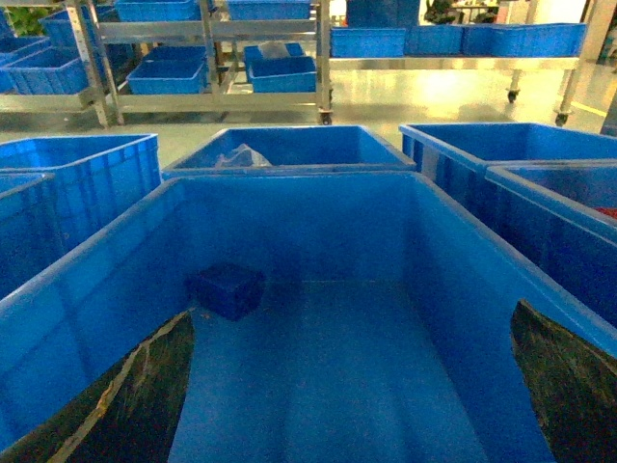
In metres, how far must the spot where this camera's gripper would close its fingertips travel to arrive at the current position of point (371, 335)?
0.357

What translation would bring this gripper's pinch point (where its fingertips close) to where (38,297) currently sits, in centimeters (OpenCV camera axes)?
(-17.8, 1.3, 13.3)

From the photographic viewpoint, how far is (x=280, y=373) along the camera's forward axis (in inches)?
15.59

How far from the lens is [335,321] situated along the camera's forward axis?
0.466 metres

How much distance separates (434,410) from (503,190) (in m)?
0.275

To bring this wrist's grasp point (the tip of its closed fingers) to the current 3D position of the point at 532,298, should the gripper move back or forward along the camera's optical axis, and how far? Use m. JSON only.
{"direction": "forward", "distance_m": 0.133}

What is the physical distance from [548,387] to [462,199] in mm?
564

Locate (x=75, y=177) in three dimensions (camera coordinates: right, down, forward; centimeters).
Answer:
(-37.4, -9.5, 59.6)

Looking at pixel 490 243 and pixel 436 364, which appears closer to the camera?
pixel 490 243

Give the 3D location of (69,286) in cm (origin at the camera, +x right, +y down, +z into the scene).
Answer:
(-16.8, 3.2, 26.1)

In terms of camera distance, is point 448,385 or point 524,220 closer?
point 448,385

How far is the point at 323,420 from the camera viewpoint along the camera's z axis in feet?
1.131

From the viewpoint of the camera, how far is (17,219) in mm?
457

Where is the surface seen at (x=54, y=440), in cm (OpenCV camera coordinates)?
(-4.3, 3.3, 6.3)

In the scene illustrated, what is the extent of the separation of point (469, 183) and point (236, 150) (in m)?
0.445

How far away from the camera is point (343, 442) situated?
324mm

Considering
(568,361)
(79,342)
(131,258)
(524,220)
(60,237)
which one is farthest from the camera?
(60,237)

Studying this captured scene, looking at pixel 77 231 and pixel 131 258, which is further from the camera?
pixel 77 231

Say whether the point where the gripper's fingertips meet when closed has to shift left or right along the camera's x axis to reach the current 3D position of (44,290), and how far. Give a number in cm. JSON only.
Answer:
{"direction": "left", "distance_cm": 17.8}

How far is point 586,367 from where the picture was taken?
0.247 feet

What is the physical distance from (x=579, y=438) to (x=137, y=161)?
0.890 meters

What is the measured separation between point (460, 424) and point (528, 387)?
0.273 m

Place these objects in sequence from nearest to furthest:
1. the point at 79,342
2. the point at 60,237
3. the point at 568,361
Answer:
the point at 568,361, the point at 79,342, the point at 60,237

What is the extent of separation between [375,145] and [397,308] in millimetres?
373

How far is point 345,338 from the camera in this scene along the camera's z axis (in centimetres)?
43.9

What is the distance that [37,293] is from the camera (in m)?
0.233

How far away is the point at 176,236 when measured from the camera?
1.537 ft
